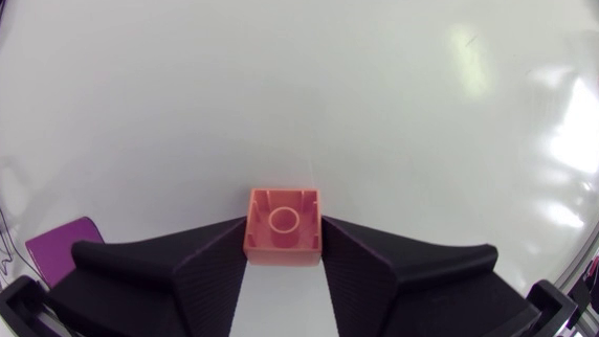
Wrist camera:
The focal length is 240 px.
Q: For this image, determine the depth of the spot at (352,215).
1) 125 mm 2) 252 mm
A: 1
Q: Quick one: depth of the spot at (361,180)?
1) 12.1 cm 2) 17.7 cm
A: 1
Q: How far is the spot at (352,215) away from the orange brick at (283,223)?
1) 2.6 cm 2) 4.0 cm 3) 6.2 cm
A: 2
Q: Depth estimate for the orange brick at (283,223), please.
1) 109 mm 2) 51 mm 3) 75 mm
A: 1
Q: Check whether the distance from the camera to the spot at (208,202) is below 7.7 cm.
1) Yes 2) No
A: 2
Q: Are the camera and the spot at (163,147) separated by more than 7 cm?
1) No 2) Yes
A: 2
